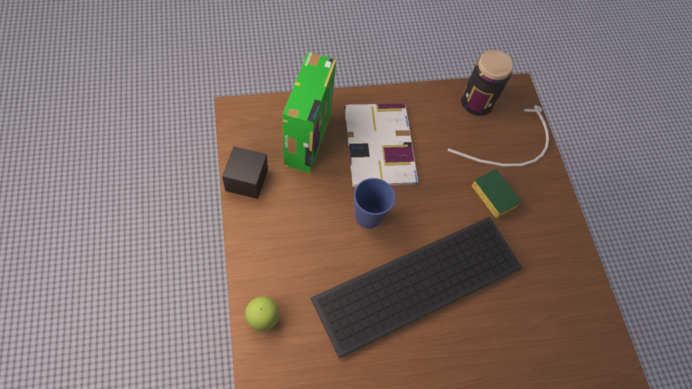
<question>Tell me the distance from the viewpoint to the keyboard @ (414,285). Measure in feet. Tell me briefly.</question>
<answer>Somewhere near 3.7 feet.</answer>
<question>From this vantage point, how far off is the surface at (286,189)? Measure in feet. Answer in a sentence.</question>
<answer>It's roughly 4.0 feet from the lens.</answer>
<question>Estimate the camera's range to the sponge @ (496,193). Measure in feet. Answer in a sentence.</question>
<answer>It's 4.1 feet away.</answer>
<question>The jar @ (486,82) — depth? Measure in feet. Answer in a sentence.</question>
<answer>Its depth is about 4.1 feet.</answer>
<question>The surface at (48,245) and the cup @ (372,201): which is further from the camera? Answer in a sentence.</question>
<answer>My answer is the surface at (48,245).</answer>
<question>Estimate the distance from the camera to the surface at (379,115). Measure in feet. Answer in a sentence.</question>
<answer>It's roughly 4.4 feet from the lens.</answer>
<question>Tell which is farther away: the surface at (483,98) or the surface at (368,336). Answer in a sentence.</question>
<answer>The farther one is the surface at (483,98).</answer>
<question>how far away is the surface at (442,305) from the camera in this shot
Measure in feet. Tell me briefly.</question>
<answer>3.7 feet.</answer>
